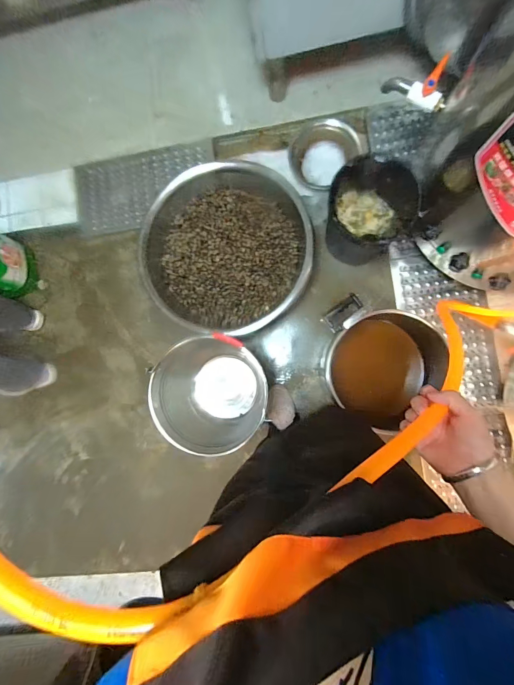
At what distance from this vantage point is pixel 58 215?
1.341 metres

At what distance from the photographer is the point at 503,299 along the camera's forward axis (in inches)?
44.52

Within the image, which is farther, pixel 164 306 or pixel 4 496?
pixel 4 496

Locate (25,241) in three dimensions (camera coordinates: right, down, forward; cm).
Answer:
(-90.6, -39.4, 126.0)

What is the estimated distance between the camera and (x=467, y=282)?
1065 millimetres

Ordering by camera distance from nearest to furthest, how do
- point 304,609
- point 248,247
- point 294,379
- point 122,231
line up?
point 304,609, point 248,247, point 294,379, point 122,231

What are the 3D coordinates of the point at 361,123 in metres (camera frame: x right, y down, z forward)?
(0.371, -0.779, 1.145)

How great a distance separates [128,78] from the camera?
1.476 m

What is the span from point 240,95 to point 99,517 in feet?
6.343

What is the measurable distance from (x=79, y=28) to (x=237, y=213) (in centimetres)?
107.2

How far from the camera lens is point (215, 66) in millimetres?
1482

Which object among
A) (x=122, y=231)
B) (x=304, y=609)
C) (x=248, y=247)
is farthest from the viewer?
(x=122, y=231)

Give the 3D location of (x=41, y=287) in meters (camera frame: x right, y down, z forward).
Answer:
(-0.845, -0.217, 1.262)

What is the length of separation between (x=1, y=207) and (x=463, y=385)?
6.353ft

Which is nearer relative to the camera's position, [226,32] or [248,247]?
[248,247]

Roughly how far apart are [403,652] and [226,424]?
95.5cm

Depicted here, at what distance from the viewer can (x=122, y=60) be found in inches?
55.62

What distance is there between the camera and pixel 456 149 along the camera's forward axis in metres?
0.814

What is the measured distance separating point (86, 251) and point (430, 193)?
4.008ft

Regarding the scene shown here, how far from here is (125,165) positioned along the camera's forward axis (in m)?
1.323

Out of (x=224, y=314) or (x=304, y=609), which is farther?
(x=224, y=314)

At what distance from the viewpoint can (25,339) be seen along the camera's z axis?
1.277 meters

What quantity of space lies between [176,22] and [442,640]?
1966 mm
